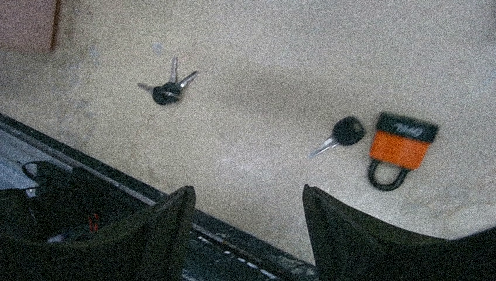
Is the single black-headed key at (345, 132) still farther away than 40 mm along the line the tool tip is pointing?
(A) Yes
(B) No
A
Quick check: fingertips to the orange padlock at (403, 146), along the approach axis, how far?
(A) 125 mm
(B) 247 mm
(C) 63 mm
C
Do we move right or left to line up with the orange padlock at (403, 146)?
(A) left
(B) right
B
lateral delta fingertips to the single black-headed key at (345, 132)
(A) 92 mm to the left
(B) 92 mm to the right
B
